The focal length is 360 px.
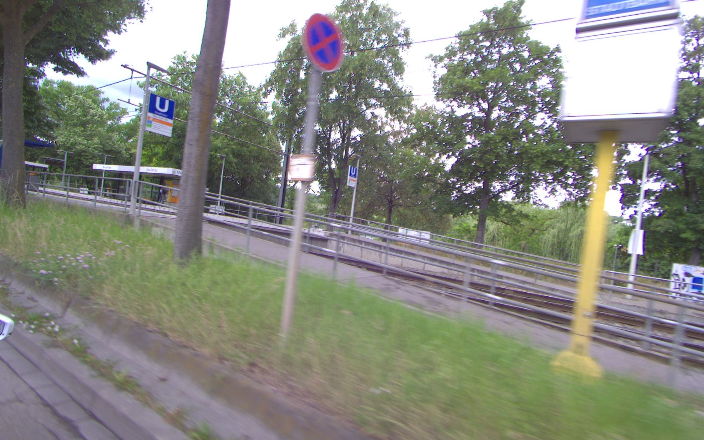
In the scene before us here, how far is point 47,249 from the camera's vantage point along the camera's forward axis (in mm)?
4265

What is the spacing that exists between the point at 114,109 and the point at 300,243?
69.7m

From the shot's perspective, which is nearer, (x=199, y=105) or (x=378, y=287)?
(x=199, y=105)

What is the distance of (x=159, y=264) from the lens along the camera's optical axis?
4.36 metres

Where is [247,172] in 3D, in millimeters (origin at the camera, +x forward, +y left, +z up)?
(33371, 9760, 5052)

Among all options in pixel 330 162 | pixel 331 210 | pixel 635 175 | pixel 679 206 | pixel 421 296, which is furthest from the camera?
pixel 331 210

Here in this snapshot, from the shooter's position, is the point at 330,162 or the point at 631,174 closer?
the point at 631,174

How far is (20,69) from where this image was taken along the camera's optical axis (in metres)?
9.40

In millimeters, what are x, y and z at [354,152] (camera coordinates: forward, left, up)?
(21972, -59, 4536)

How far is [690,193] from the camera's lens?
50.6 ft

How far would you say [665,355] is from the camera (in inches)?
229

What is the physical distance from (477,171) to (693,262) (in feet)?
31.1

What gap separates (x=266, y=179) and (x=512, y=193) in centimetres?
2736

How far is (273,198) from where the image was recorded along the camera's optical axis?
135 feet

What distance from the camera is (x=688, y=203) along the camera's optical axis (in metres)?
15.0

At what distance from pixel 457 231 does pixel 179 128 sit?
32.4 meters

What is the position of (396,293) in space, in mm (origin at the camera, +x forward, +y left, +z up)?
(6038, -711, -1014)

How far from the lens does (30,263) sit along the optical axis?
4688 mm

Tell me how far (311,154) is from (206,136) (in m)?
3.11

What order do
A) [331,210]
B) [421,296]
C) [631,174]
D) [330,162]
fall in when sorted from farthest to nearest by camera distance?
[331,210] → [330,162] → [631,174] → [421,296]

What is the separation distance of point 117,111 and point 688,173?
7035cm

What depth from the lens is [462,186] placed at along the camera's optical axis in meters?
20.9

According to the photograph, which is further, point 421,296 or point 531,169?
point 531,169
